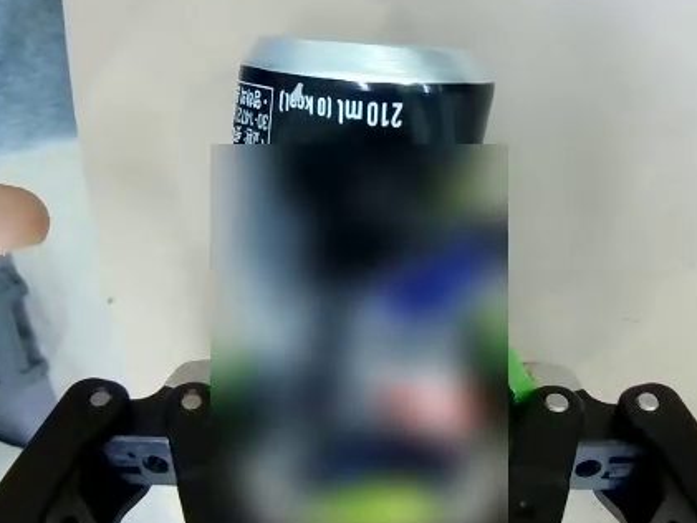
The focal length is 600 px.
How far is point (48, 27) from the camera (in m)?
0.282
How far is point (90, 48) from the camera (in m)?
0.173
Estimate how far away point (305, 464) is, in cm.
8.9
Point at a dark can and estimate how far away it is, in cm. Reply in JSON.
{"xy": [307, 90], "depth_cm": 10.3}
